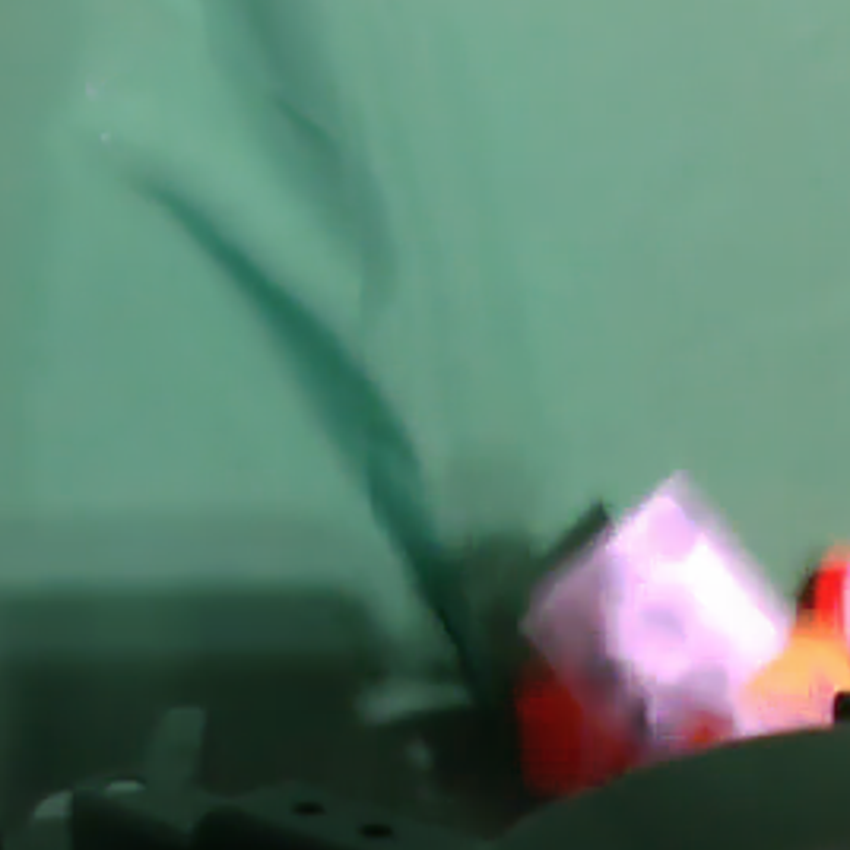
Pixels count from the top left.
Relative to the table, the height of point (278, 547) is 0.000 meters.
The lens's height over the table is 0.296 meters.
